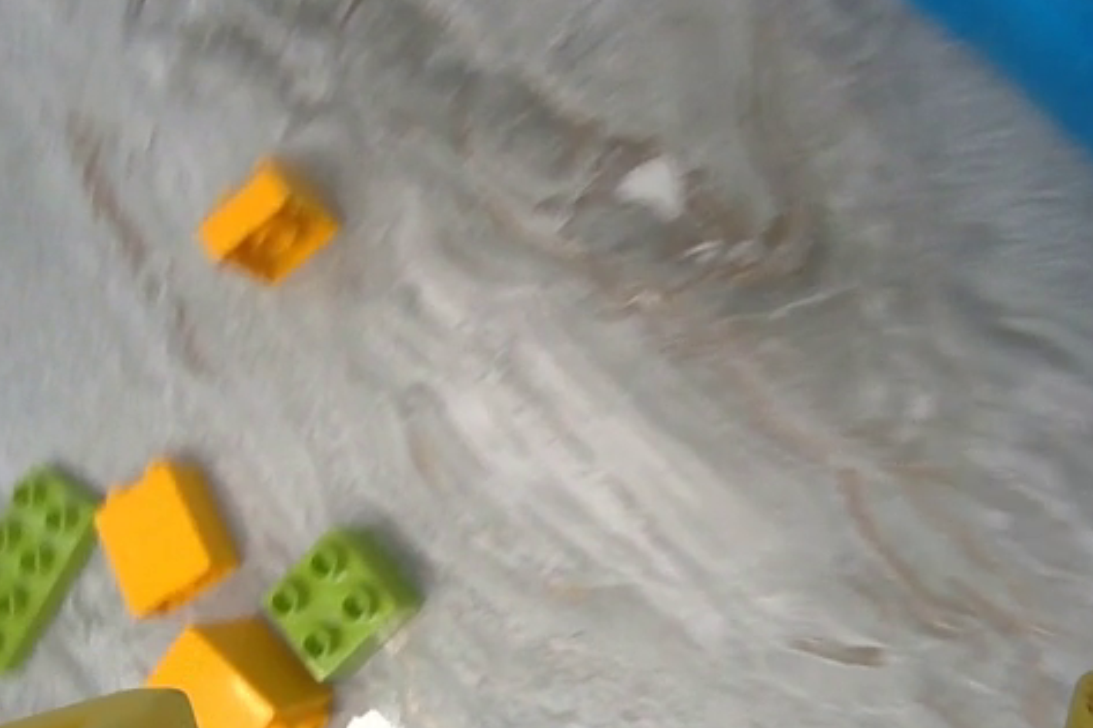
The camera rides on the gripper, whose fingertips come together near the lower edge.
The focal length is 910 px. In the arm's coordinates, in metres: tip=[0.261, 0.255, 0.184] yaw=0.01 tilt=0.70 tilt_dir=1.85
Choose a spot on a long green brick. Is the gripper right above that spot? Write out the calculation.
Long green brick: pixel (17, 562)
Where the gripper would land: (762, 639)
Gap right in the picture ≈ -0.242 m
Gap up in the picture ≈ 0.025 m
Picture right, in the arm's axes = (cos(yaw), sin(yaw)) = (cos(0.01), sin(0.01)) = (1.000, 0.010)
Picture up, in the arm's axes = (-sin(yaw), cos(yaw)) = (-0.010, 1.000)
Move = gap right × picture right + gap up × picture up = -0.242 × (1.000, 0.010) + 0.025 × (-0.010, 1.000) = (-0.242, 0.023) m
Target = tip + move = (0.261, 0.255) + (-0.242, 0.023) = (0.019, 0.278) m
Distance to move = √((-0.242)² + 0.023²) = 0.243 m
Lined up (within 0.02 m)? 0.243 ≥ 0.02, so no
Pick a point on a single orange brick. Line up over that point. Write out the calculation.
Single orange brick: pixel (271, 218)
Where the gripper would land: (762, 639)
Gap right in the picture ≈ -0.144 m
Gap up in the picture ≈ 0.129 m
Picture right, in the arm's axes = (cos(yaw), sin(yaw)) = (cos(0.01), sin(0.01)) = (1.000, 0.010)
Picture up, in the arm's axes = (-sin(yaw), cos(yaw)) = (-0.010, 1.000)
Move = gap right × picture right + gap up × picture up = -0.144 × (1.000, 0.010) + 0.129 × (-0.010, 1.000) = (-0.145, 0.128) m
Target = tip + move = (0.261, 0.255) + (-0.145, 0.128) = (0.116, 0.383) m
Distance to move = √((-0.145)² + 0.128²) = 0.193 m
Lined up to begin with (within 0.02 m)? 0.193 ≥ 0.02, so no
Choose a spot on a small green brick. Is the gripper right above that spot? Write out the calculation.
Small green brick: pixel (343, 604)
Where the gripper would land: (762, 639)
Gap right in the picture ≈ -0.117 m
Gap up in the picture ≈ 0.011 m
Picture right, in the arm's axes = (cos(yaw), sin(yaw)) = (cos(0.01), sin(0.01)) = (1.000, 0.010)
Picture up, in the arm's axes = (-sin(yaw), cos(yaw)) = (-0.010, 1.000)
Move = gap right × picture right + gap up × picture up = -0.117 × (1.000, 0.010) + 0.011 × (-0.010, 1.000) = (-0.117, 0.010) m
Target = tip + move = (0.261, 0.255) + (-0.117, 0.010) = (0.144, 0.265) m
Distance to move = √((-0.117)² + 0.010²) = 0.117 m
Lined up (within 0.02 m)? 0.117 ≥ 0.02, so no
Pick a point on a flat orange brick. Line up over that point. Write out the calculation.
Flat orange brick: pixel (167, 535)
Where the gripper would land: (762, 639)
Gap right in the picture ≈ -0.182 m
Gap up in the picture ≈ 0.033 m
Picture right, in the arm's axes = (cos(yaw), sin(yaw)) = (cos(0.01), sin(0.01)) = (1.000, 0.010)
Picture up, in the arm's axes = (-sin(yaw), cos(yaw)) = (-0.010, 1.000)
Move = gap right × picture right + gap up × picture up = -0.182 × (1.000, 0.010) + 0.033 × (-0.010, 1.000) = (-0.182, 0.031) m
Target = tip + move = (0.261, 0.255) + (-0.182, 0.031) = (0.079, 0.286) m
Distance to move = √((-0.182)² + 0.031²) = 0.185 m
Lined up to begin with (within 0.02 m)? 0.185 ≥ 0.02, so no
